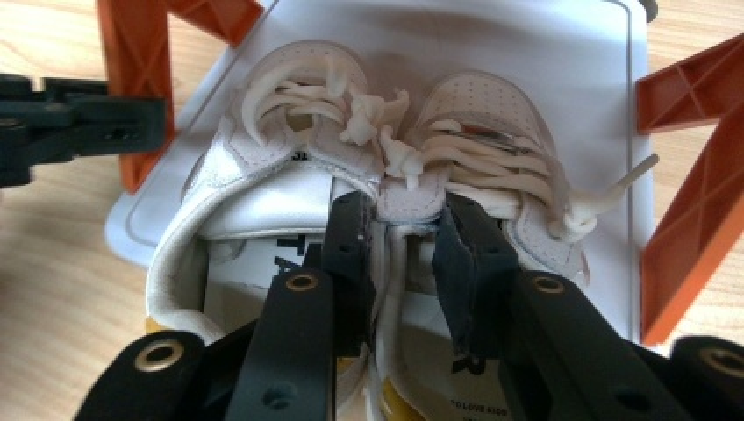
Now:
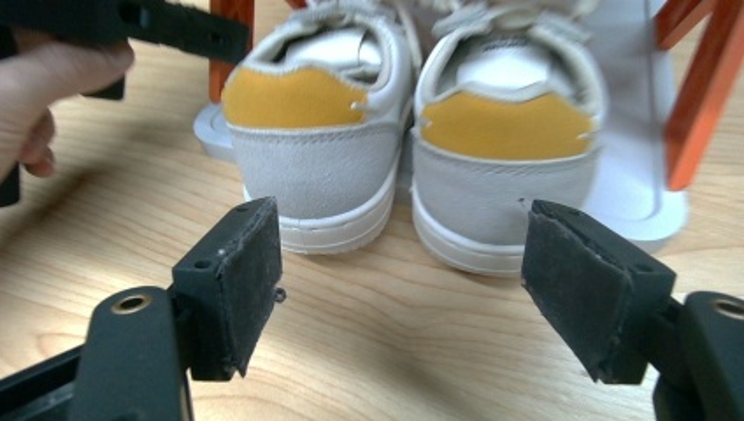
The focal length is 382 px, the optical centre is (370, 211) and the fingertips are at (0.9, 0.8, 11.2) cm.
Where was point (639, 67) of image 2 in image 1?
[618, 152]
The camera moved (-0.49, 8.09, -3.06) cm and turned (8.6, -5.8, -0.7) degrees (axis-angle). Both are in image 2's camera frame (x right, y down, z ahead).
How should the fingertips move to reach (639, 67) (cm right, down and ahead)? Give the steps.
Same point in image 1: (618, 152)
Lens distortion: small
With the camera's turn undone = (618, 152) rotated by (-8.6, 5.8, 0.7) degrees = (674, 211)
Shift in y = 211 − 67 = 144 px
Pixels from centre = 211 − 211 = 0 px
Depth = (focal length × move down − pixels from centre × move ahead) / shift = (382 × 8.09 − 0 × (-3.06)) / 144 = (3090.38 − 0) / 144 = 3090.38 / 144 = 21.5 cm
Right of the camera ≈ 15.3 cm
Down from the camera ≈ -8.2 cm
From the fingertips = (right, down, depth) − fingertips = (15.3, -8.2, 21.5) − (0.9, 0.8, 11.2) = (14.4, -9.0, 10.3) cm
Would the fingertips close on that exact spot? no
